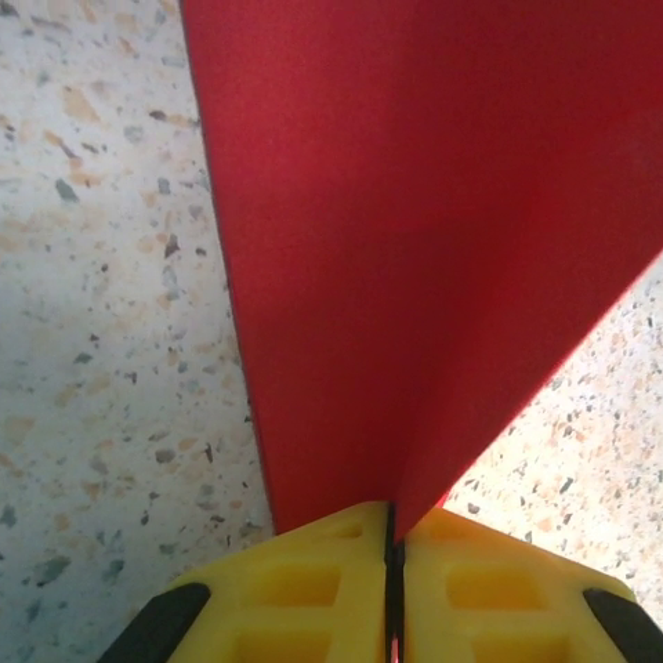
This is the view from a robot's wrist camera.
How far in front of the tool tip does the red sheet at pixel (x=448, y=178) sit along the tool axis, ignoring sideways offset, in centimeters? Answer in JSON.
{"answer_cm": 3.5}

